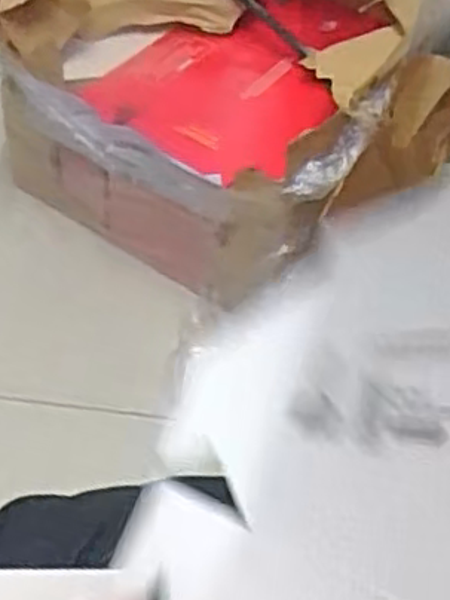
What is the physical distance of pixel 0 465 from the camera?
2.268 ft

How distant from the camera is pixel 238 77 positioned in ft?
2.52

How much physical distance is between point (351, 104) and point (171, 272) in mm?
215

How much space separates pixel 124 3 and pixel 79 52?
6.7 centimetres

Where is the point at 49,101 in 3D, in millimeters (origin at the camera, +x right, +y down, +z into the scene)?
(-141, -159, 706)

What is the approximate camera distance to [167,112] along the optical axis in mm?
731

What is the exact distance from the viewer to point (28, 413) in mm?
678

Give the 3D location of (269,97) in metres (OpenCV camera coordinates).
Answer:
(0.037, -0.168, 0.732)

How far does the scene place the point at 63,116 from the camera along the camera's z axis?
706 mm

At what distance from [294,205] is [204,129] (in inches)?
4.79

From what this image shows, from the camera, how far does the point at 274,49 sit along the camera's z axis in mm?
776

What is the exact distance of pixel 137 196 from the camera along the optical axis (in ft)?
2.33

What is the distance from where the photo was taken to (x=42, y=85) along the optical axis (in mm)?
707

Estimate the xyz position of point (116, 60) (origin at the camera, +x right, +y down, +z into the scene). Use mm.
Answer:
(-96, -213, 778)

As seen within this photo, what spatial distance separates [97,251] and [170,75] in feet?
0.55

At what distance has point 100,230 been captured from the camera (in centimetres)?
79.1
